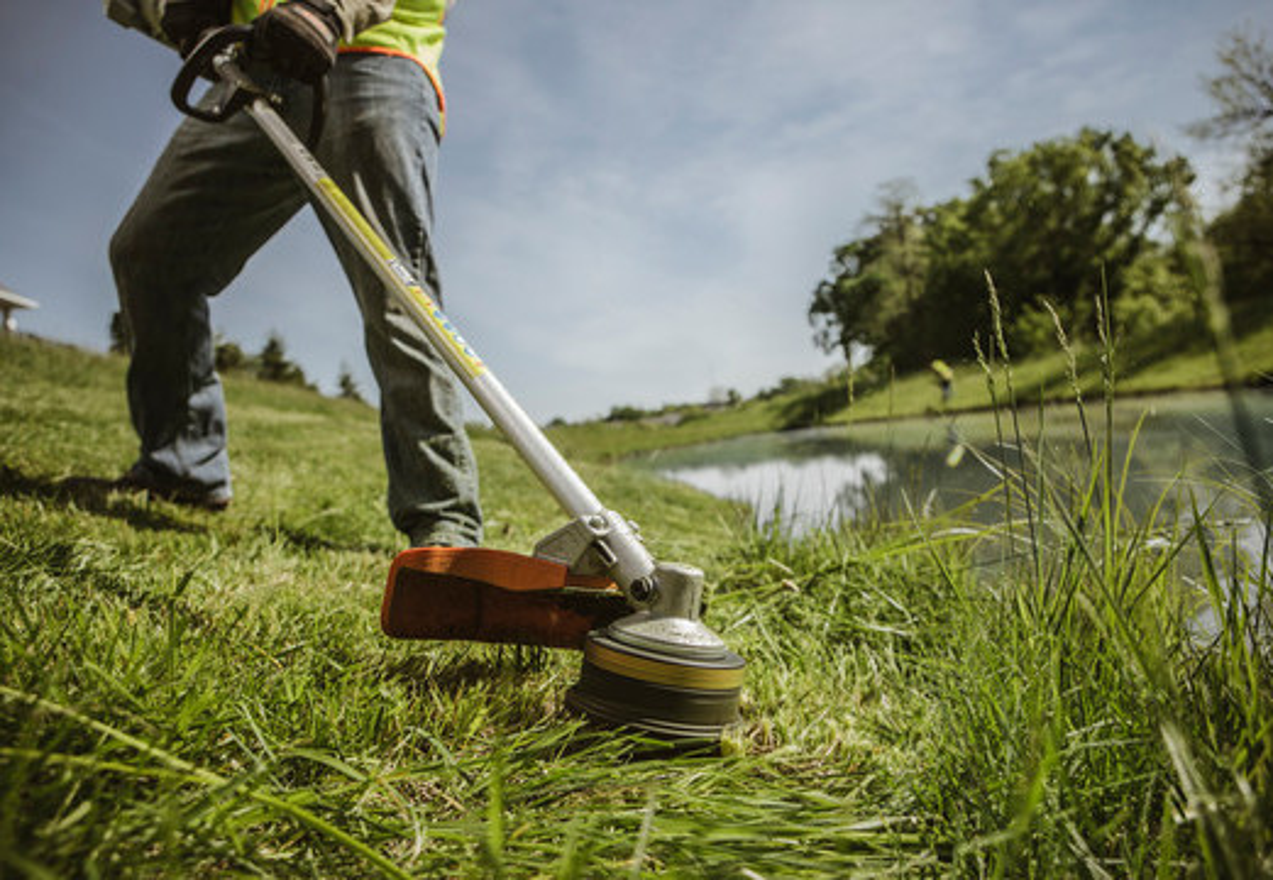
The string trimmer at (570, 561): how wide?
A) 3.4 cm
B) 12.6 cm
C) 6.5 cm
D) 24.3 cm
D)
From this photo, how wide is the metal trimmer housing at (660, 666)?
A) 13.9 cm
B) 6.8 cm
A)
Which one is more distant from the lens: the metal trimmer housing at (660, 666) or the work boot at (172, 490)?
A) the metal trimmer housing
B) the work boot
B)
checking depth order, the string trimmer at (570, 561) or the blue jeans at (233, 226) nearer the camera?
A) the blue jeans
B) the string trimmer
B)
